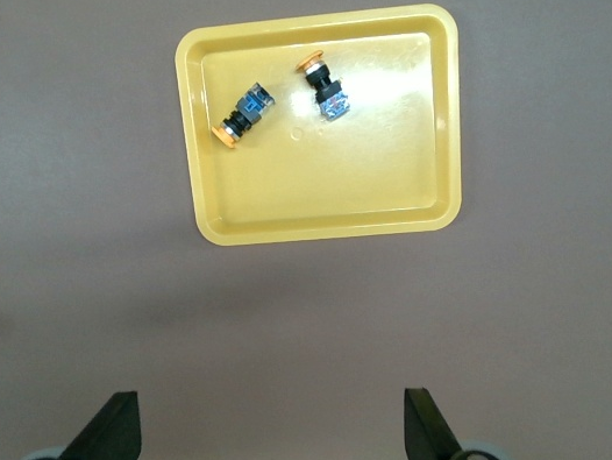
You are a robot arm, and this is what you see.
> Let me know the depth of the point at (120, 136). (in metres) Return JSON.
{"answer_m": 0.583}
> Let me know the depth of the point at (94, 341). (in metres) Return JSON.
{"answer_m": 0.641}
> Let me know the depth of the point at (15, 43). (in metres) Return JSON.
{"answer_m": 0.566}
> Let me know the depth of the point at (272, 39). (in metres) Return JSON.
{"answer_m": 0.540}
